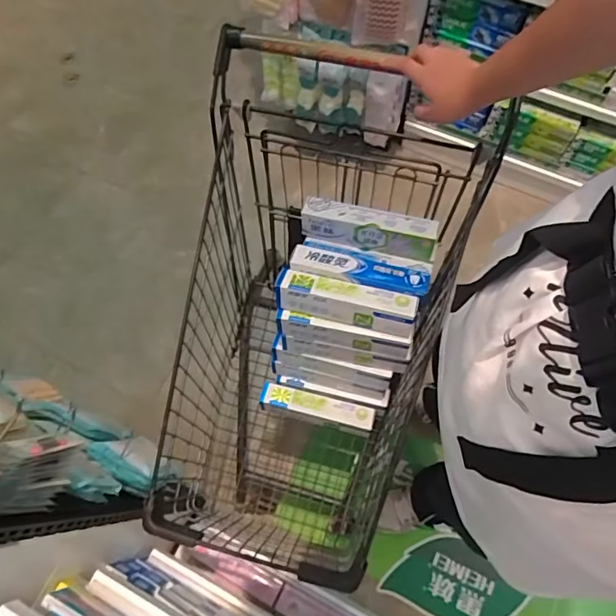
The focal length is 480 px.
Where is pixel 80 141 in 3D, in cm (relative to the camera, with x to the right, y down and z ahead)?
(-83.5, -61.0, 176.6)

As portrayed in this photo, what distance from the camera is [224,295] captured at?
2.956ft

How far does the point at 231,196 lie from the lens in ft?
2.909

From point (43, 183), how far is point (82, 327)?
1.801 feet

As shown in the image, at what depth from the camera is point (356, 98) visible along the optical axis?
4.501 ft

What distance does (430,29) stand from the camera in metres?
1.299

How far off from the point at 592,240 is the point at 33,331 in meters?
1.588

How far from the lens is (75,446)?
58.1 centimetres

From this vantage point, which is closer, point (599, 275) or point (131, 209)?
point (599, 275)

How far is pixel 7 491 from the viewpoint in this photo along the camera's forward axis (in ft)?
1.638

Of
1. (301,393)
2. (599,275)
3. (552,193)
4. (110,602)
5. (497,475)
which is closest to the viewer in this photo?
(599,275)

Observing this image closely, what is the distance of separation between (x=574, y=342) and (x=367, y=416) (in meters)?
0.634

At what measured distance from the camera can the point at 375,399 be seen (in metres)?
0.934

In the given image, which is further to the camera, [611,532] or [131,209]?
[131,209]

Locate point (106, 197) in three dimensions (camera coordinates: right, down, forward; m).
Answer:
(-0.735, -0.403, 1.757)

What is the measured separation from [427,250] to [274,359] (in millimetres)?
353

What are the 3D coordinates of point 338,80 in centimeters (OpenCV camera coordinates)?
(8.4, -61.8, 131.0)

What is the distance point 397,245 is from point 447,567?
2.993ft

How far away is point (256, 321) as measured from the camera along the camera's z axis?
108.1 cm

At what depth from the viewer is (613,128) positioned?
130.3 centimetres

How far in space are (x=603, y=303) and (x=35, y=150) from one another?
73.21 inches

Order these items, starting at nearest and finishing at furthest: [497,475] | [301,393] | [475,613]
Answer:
[497,475]
[301,393]
[475,613]
